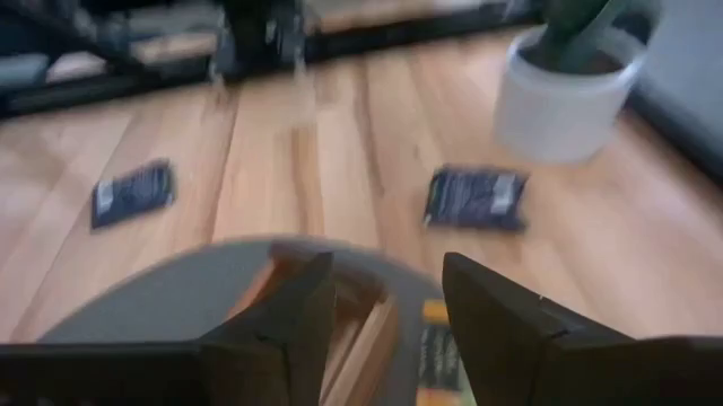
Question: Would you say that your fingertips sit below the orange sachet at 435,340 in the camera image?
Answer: No.

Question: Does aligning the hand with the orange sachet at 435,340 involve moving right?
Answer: Yes.

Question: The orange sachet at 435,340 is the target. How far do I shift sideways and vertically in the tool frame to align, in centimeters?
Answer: 3.5 cm right / 9.7 cm down.

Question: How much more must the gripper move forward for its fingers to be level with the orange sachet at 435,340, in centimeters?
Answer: 8.0 cm.

